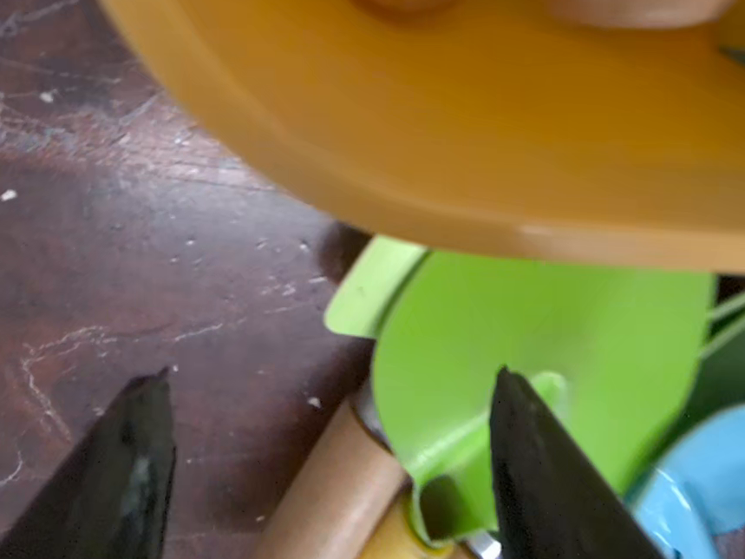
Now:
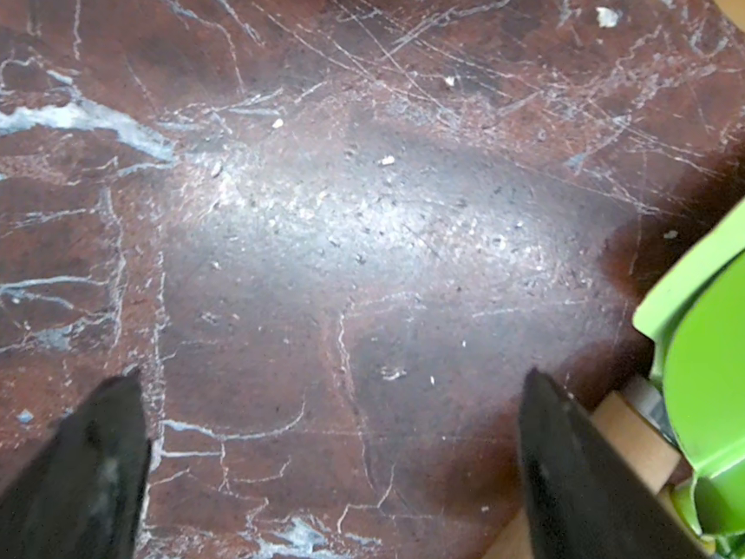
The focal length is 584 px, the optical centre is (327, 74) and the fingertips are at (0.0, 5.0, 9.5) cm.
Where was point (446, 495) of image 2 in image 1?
[212, 512]
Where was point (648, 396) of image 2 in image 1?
[369, 402]
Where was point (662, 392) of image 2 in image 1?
[374, 400]
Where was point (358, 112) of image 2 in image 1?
out of view
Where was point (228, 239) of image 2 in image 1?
out of view
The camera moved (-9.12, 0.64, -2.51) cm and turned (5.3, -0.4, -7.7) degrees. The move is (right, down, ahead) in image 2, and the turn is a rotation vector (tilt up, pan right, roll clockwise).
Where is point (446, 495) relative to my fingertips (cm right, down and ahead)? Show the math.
Match in image 1: (212, 512)
Lens distortion: small
With the camera's turn undone = (212, 512) rotated by (-5.3, 0.4, 7.7) degrees = (142, 581)
Parallax in x = 142 - 446 = -304 px
Pixels from centre = 142 - 327 = -185 px
Depth = (focal length · move right - pixels from centre · move ahead) / parallax = (584 · (-9.12) - (-185) · (-2.51)) / (-304) = (-5326.08 - 464.35) / (-304) = -5790.43 / (-304) = 19.0 cm
Right of the camera ≈ 3.9 cm
Down from the camera ≈ 12.8 cm
Offset = (right, down, depth) - fingertips = (3.9, 12.8, 19.0) - (0.0, 5.0, 9.5) = (3.9, 7.8, 9.5) cm
Would closing now pinch that exact spot? no
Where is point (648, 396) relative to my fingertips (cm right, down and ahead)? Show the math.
Match in image 1: (369, 402)
Lens distortion: small
With the camera's turn undone = (369, 402) rotated by (-5.3, 0.4, 7.7) degrees = (325, 480)
Parallax in x = 325 - 648 = -323 px
Pixels from centre = 325 - 327 = -2 px
Depth = (focal length · move right - pixels from centre · move ahead) / parallax = (584 · (-9.12) - (-2) · (-2.51)) / (-323) = (-5326.08 - 5.02) / (-323) = -5331.1 / (-323) = 16.5 cm
Right of the camera ≈ 9.1 cm
Down from the camera ≈ 8.5 cm
Offset = (right, down, depth) - fingertips = (9.1, 8.5, 16.5) - (0.0, 5.0, 9.5) = (9.1, 3.5, 7.0) cm
Would closing now pinch that exact spot? no
